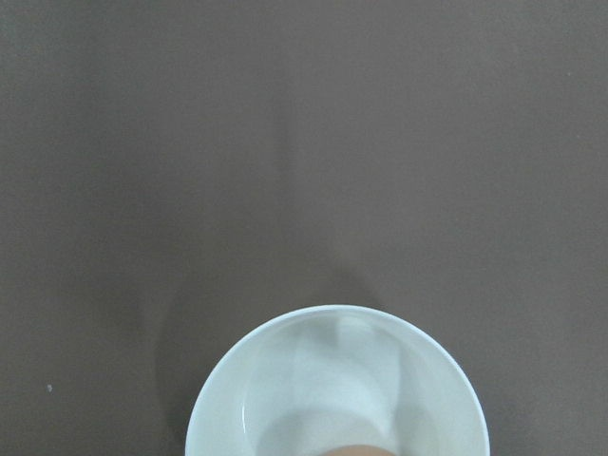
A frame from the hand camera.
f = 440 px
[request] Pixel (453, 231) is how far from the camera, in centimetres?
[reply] approx. 22 cm
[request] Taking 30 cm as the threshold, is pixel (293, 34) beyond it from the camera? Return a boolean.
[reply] false
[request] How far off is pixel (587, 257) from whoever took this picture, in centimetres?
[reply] approx. 22 cm
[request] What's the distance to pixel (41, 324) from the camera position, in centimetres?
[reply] approx. 22 cm
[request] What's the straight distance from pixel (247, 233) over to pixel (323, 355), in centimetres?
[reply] approx. 7 cm
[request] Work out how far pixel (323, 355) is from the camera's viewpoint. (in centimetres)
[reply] approx. 21 cm
